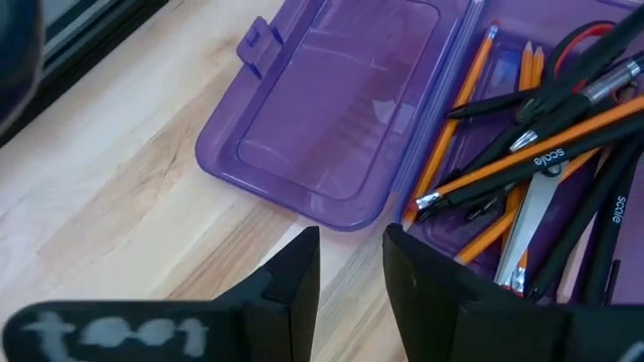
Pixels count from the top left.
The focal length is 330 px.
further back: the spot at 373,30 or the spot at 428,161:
The spot at 373,30.
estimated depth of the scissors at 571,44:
224 millimetres.
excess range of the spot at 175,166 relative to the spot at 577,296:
53 millimetres.
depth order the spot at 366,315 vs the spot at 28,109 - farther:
The spot at 28,109.
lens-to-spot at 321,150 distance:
236 millimetres.
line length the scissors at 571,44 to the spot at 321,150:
189 millimetres.
